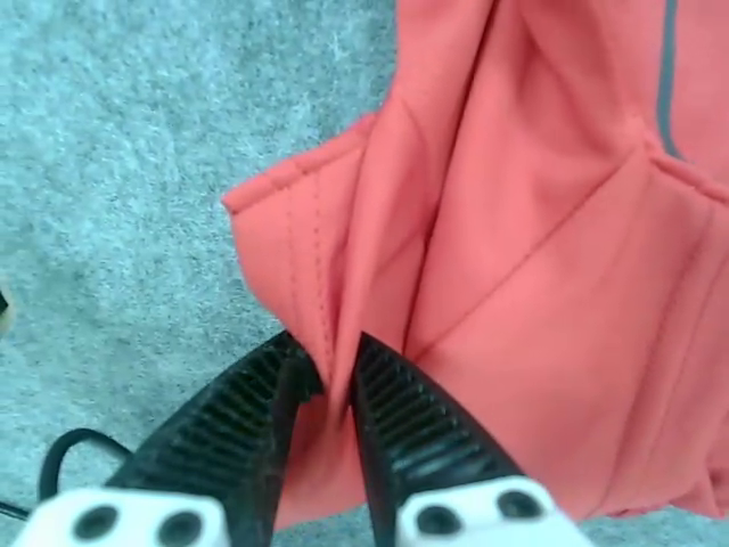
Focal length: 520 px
By my estimate, point column 107, row 458 is 194mm from the camera.
The distance between the camera and point column 396, row 91 comes out to 119mm.
The range from the camera to point column 199, row 283 is 156mm.
The camera depth at point column 275, row 76 is 126mm.
Point column 592, row 187 appears at a camera distance of 126mm.
